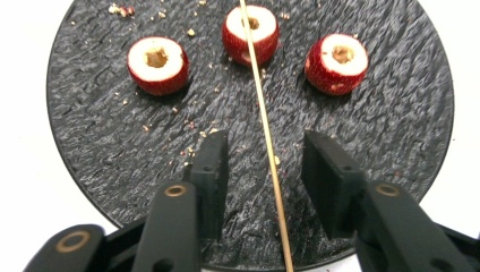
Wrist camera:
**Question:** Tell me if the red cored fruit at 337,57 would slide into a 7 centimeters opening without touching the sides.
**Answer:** Yes

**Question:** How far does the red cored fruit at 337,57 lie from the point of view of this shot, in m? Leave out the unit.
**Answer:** 0.128

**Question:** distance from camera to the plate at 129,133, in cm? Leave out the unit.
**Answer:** 12.0

